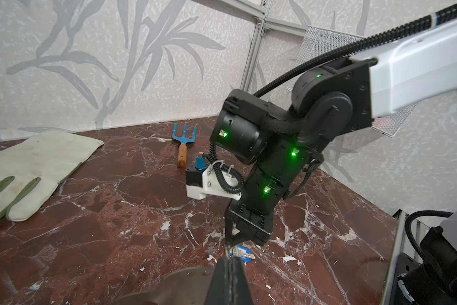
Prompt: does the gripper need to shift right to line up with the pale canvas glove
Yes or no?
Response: No

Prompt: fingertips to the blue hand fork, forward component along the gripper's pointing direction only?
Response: About 38.7 centimeters

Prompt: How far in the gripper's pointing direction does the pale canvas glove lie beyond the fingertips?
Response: About 21.8 centimeters

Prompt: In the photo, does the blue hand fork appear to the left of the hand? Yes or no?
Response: Yes

